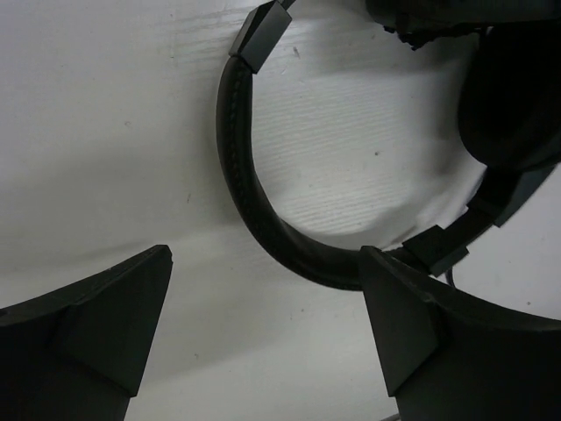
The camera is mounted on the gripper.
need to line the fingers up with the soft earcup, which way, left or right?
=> right
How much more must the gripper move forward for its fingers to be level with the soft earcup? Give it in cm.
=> 6.6
